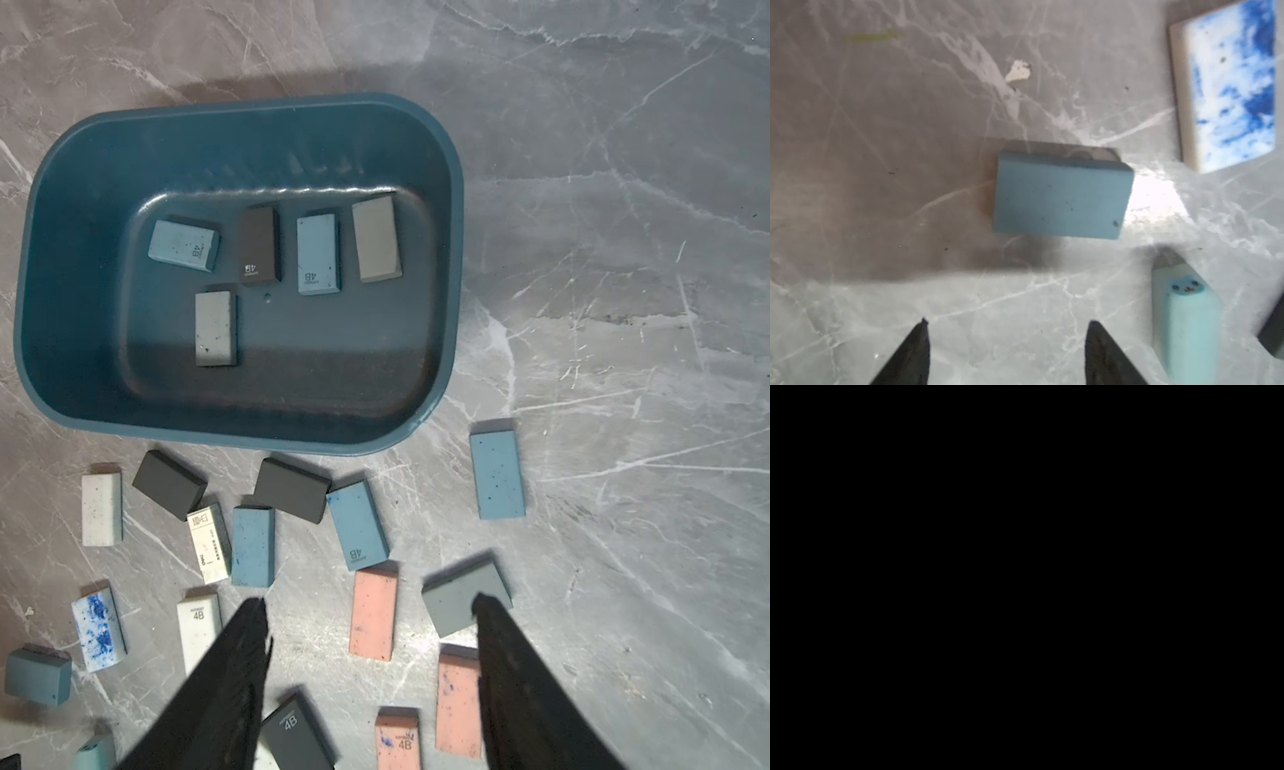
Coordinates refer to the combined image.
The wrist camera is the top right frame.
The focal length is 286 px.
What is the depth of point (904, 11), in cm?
8.1
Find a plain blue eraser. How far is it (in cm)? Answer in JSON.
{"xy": [1061, 190], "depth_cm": 9.2}
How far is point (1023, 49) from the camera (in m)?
0.086
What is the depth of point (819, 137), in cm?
9.2
